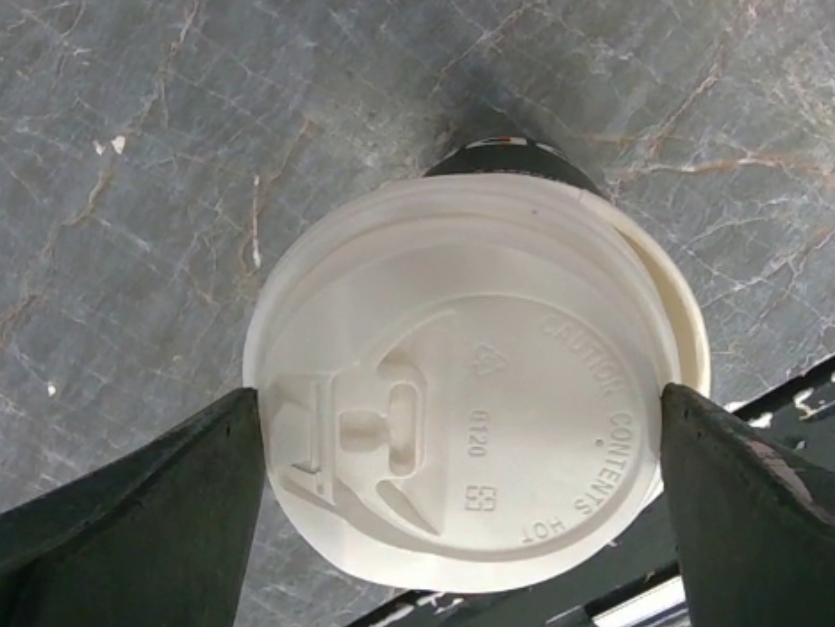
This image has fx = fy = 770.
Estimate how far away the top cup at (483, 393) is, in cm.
15.5
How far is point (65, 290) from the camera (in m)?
0.29
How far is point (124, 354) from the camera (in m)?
0.30
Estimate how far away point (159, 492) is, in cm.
9.7
